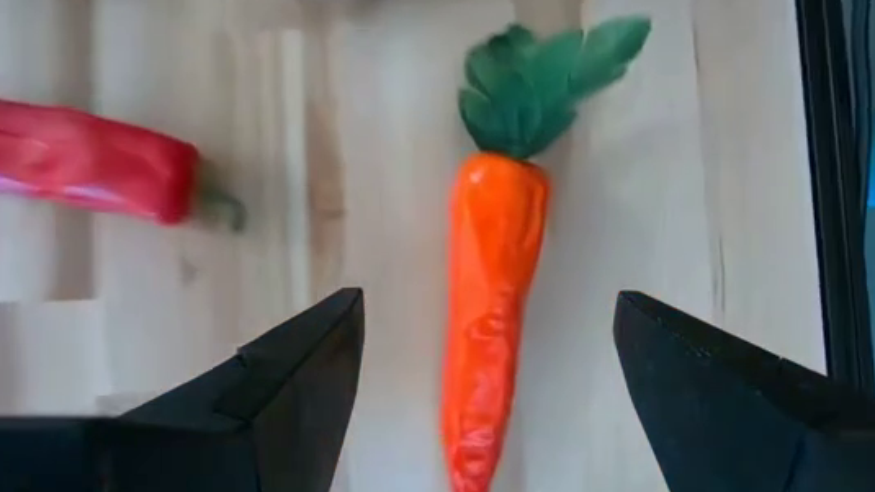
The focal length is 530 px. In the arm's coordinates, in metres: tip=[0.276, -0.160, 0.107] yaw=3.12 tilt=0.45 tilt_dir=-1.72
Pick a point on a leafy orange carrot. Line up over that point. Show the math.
Leafy orange carrot: pixel (488, 317)
Where the gripper would land: (465, 296)
Gap right in the image ≈ 0.009 m
Gap up in the image ≈ -0.008 m
Image right, in the arm's axes = (cos(yaw), sin(yaw)) = (cos(3.12), sin(3.12)) = (-1.000, 0.022)
Image up, in the arm's axes = (-sin(yaw), cos(yaw)) = (-0.022, -1.000)
Move = gap right × image right + gap up × image up = 0.009 × (-1.000, 0.022) + (-0.008) × (-0.022, -1.000) = (-0.009, 0.008) m
Target = tip + move = (0.276, -0.160) + (-0.009, 0.008) = (0.267, -0.152) m
Length of the move = √((-0.009)² + 0.008²) = 0.012 m
Lined up before the move (within 0.02 m)? 0.012 < 0.02, so yes
